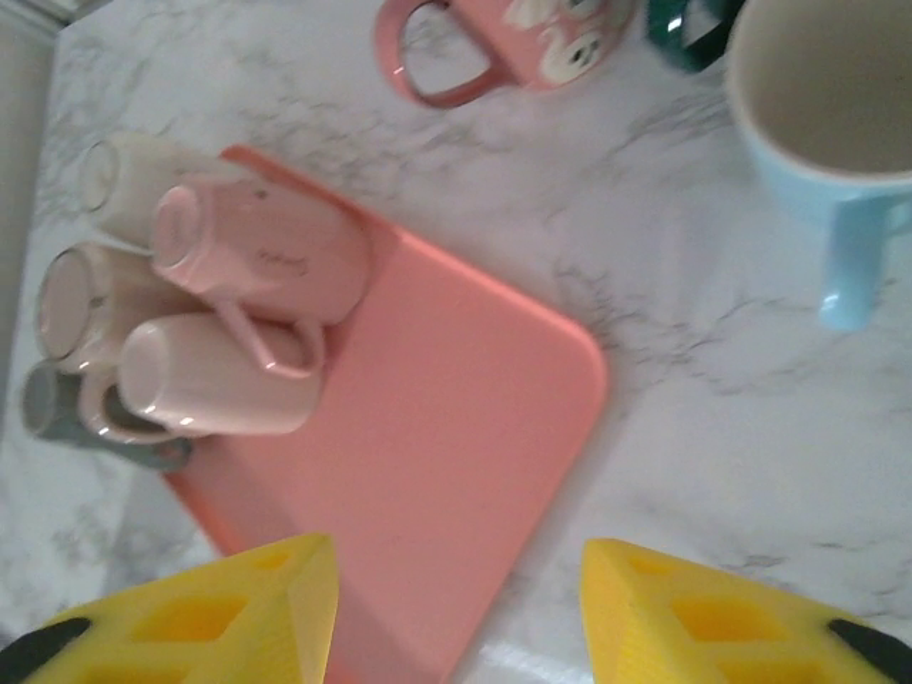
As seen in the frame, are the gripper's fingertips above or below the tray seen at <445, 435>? In the frame, the gripper's fingertips are below the tray seen at <445, 435>.
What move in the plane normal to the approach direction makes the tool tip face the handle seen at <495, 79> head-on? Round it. About 2 centimetres to the right and 8 centimetres up.
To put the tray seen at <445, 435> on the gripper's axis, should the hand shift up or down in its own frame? In the gripper's frame, pointing straight at the tray seen at <445, 435> requires the gripper to move down.
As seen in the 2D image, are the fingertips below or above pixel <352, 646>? In the 2D image, the fingertips are above pixel <352, 646>.
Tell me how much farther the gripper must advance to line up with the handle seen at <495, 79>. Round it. The handle seen at <495, 79>: 26 centimetres.
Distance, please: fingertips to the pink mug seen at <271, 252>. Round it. Roughly 25 centimetres.
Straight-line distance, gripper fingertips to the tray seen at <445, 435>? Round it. About 23 centimetres.
